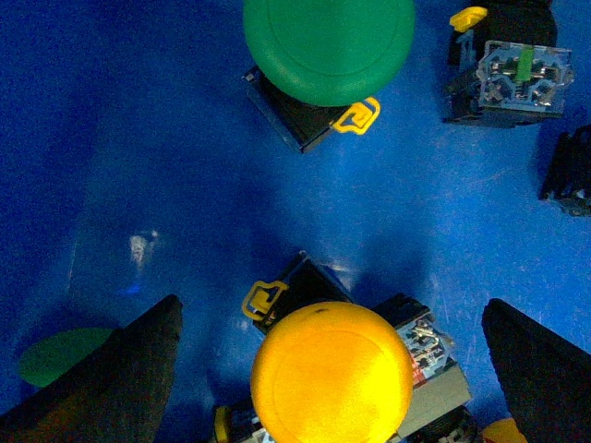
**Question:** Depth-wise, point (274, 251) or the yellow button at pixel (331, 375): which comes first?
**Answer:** the yellow button at pixel (331, 375)

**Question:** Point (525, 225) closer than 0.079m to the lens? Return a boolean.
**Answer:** false

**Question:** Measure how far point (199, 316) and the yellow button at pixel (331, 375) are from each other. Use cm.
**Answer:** 8.8cm

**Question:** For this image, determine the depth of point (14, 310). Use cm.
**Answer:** 13.0cm

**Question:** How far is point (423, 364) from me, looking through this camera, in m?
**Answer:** 0.136m

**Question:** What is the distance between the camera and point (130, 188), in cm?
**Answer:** 15.2cm

